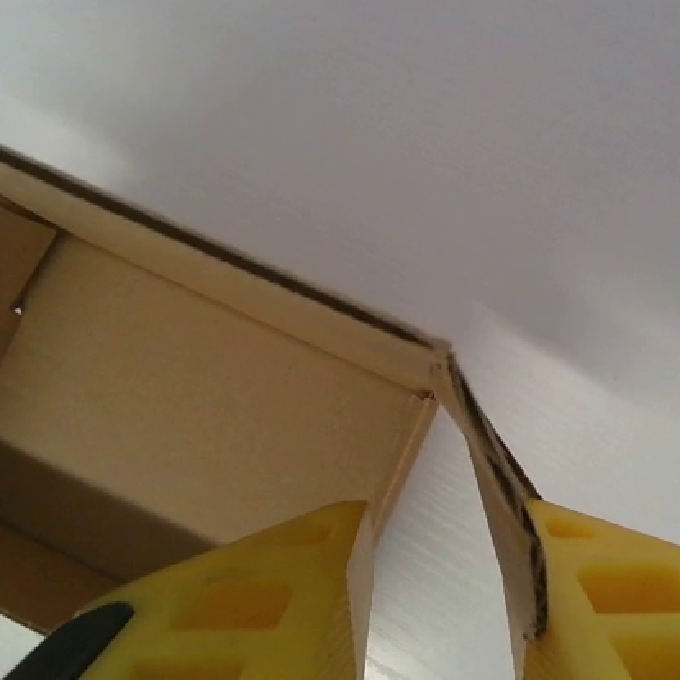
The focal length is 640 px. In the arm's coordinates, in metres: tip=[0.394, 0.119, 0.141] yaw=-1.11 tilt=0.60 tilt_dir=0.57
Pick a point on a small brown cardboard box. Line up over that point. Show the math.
Small brown cardboard box: pixel (131, 397)
Where the gripper would land: (461, 441)
Error right in the image ≈ -0.115 m
Error up in the image ≈ 0.016 m
Image right, in the arm's axes = (cos(yaw), sin(yaw)) = (cos(-1.11), sin(-1.11)) = (0.445, -0.896)
Image up, in the arm's axes = (-sin(yaw), cos(yaw)) = (0.896, 0.445)
Move = error right × image right + error up × image up = -0.115 × (0.445, -0.896) + 0.016 × (0.896, 0.445) = (-0.037, 0.110) m
New position = tip + move = (0.394, 0.119) + (-0.037, 0.110) = (0.357, 0.229) m
Distance to move = √((-0.037)² + 0.110²) = 0.116 m
Lined up already (within 0.02 m)? 0.116 ≥ 0.02, so no
